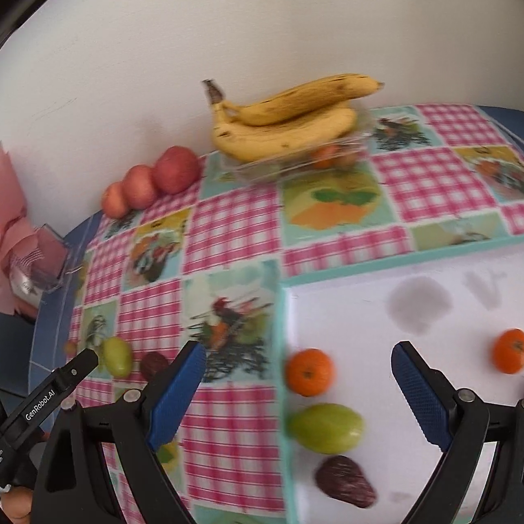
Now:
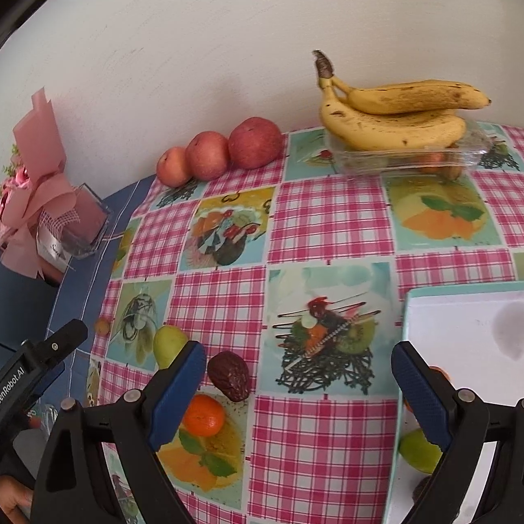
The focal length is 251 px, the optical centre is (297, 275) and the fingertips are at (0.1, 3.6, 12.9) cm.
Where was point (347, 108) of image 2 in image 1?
[235, 126]
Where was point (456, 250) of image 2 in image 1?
[342, 236]
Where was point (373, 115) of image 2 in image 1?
[264, 126]
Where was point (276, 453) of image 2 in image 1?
[200, 437]
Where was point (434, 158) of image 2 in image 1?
[327, 152]
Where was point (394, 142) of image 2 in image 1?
[274, 149]
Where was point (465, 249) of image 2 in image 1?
[352, 234]
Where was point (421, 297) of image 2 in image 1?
[298, 285]
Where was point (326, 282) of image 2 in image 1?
[224, 284]
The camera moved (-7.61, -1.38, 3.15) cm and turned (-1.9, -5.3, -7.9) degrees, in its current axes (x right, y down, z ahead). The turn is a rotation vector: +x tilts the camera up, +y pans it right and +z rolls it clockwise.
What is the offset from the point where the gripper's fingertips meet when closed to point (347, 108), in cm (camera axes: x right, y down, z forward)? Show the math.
Same point in image 1: (235, 126)
Lens distortion: too large to triangulate
Estimated depth ≈ 21.0 cm
Right of the camera ≈ 5.1 cm
Down from the camera ≈ -17.0 cm
Offset = (right, down, depth) − fingertips = (5.1, -17.0, 21.0) − (0.1, 3.6, 12.9) = (5.0, -20.6, 8.1) cm
Is that point where the fingertips would close? no
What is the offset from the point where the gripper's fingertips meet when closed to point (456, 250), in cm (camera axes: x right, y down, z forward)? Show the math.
Same point in image 1: (342, 236)
Lens distortion: too large to triangulate
Estimated depth ≈ 19.5 cm
Right of the camera ≈ 14.6 cm
Down from the camera ≈ -2.2 cm
Offset = (right, down, depth) − fingertips = (14.6, -2.2, 19.5) − (0.1, 3.6, 12.9) = (14.5, -5.8, 6.6) cm
Is that point where the fingertips would close? no
